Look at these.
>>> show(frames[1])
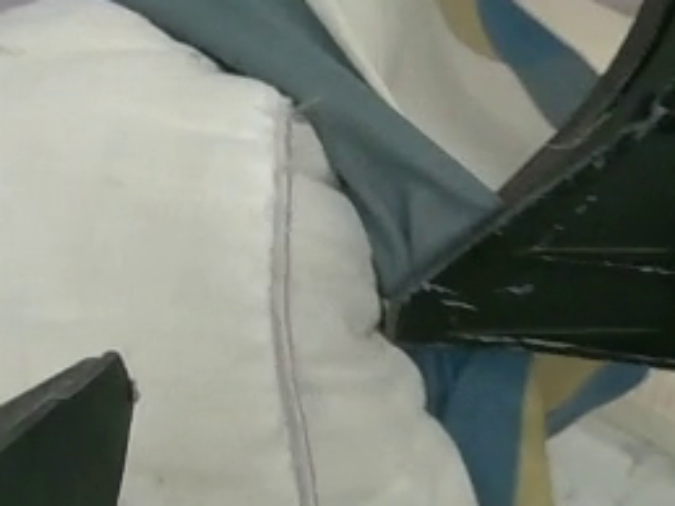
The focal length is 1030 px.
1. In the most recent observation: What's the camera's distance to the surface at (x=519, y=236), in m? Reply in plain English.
The surface at (x=519, y=236) lies at roughly 0.238 m from the camera.
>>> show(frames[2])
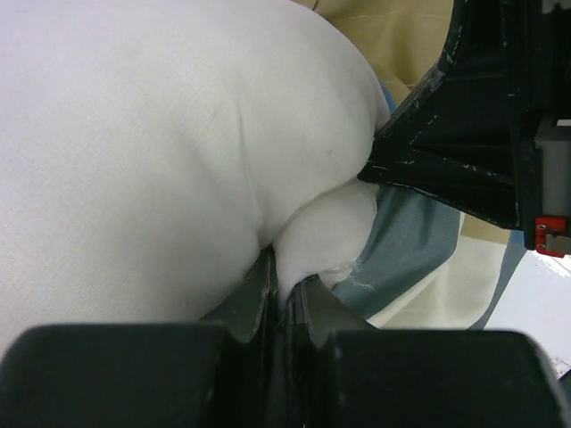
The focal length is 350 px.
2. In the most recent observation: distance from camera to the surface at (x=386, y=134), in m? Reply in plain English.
The distance from the camera to the surface at (x=386, y=134) is 0.140 m.
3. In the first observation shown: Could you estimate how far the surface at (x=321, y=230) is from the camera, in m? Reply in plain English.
The depth of the surface at (x=321, y=230) is 0.251 m.
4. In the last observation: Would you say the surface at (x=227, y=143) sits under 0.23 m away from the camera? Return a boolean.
True
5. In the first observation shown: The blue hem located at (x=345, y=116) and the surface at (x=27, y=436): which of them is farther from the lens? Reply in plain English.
Comparing the blue hem located at (x=345, y=116) with the surface at (x=27, y=436), the object at greater depth is the blue hem located at (x=345, y=116).
